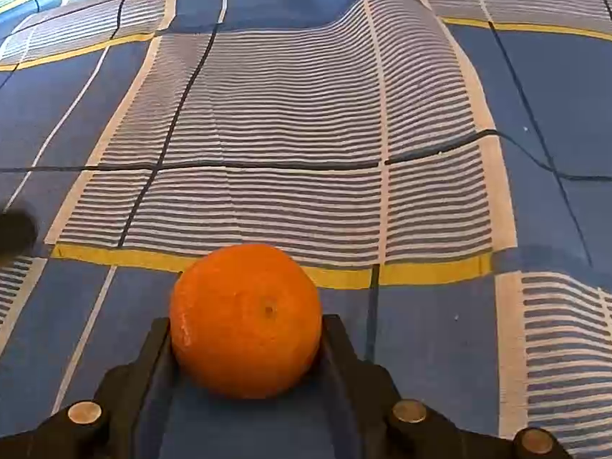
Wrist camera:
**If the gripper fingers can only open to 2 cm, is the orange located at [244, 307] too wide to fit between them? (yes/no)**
Yes

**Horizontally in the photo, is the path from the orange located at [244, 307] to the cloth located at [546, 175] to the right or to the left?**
Right

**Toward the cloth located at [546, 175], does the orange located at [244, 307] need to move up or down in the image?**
Up

